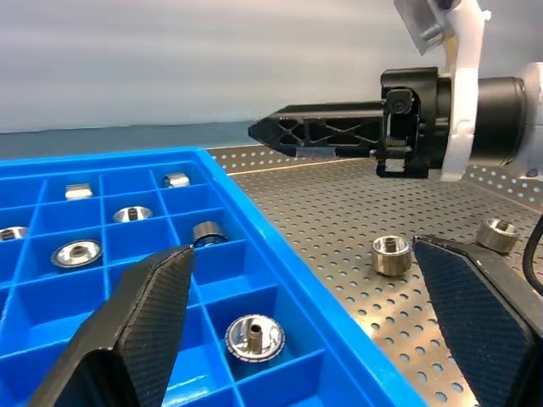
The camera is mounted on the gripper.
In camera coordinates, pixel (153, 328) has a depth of 7.3 cm.
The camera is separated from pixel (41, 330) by 21.0 cm.
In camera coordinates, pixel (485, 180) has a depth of 50.2 cm.
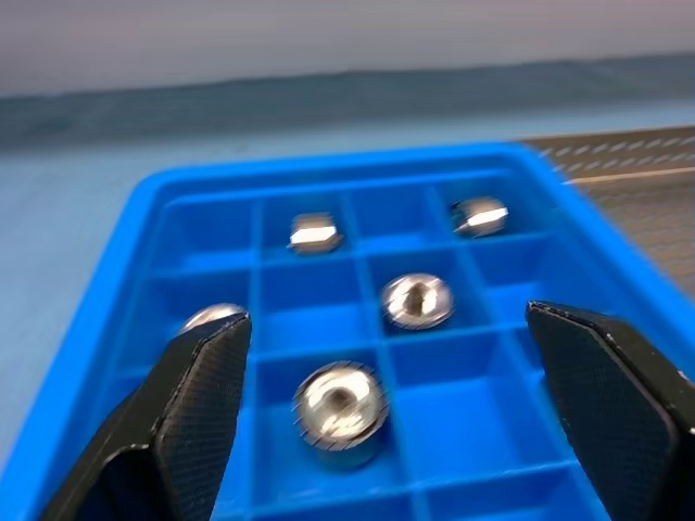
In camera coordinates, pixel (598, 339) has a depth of 7.7 cm.
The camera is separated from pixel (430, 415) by 18.9 cm.
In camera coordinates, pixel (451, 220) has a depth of 25.6 cm.
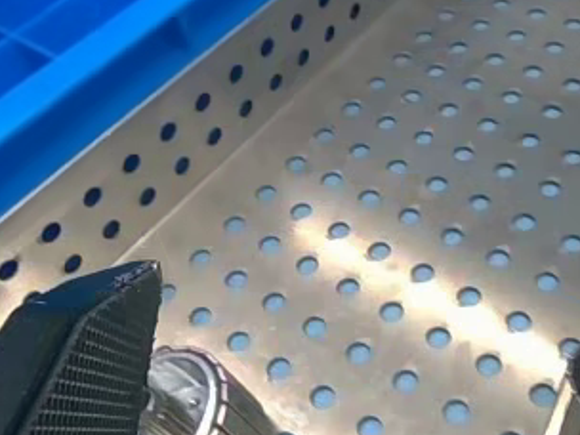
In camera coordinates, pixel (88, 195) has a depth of 22.7 cm.
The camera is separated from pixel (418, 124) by 26.8 cm.
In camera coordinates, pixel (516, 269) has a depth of 22.2 cm.
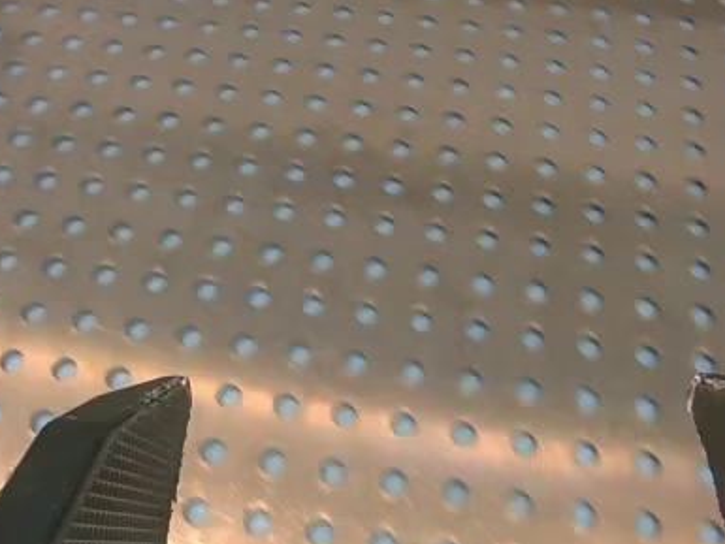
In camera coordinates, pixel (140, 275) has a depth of 22.8 cm.
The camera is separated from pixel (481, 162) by 25.5 cm.
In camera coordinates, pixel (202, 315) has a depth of 22.0 cm.
